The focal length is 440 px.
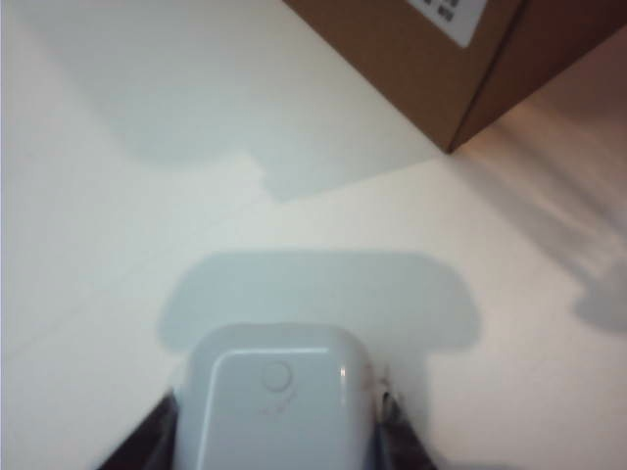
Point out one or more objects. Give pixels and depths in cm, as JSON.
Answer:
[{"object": "earphone case", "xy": [276, 401], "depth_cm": 8.6}]

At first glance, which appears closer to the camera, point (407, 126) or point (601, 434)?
point (601, 434)

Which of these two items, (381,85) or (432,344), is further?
(381,85)

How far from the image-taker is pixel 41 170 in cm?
13.4

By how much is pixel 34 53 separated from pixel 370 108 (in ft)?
0.382

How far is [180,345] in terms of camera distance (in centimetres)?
11.4

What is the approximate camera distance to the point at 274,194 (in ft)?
0.439

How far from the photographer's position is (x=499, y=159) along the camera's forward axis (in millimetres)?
143

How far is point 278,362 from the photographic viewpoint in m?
0.089

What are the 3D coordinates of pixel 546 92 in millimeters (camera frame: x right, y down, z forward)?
(78, -50, 155)

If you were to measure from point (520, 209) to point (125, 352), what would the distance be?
4.66 inches

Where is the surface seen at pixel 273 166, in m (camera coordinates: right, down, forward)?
(-0.015, -0.022, 0.138)

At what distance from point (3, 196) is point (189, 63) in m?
0.071

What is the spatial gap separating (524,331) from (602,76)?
0.335 feet

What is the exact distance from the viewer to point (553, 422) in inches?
4.35

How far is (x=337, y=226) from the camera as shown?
130mm

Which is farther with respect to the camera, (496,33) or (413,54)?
(413,54)

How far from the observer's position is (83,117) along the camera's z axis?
14.2 cm
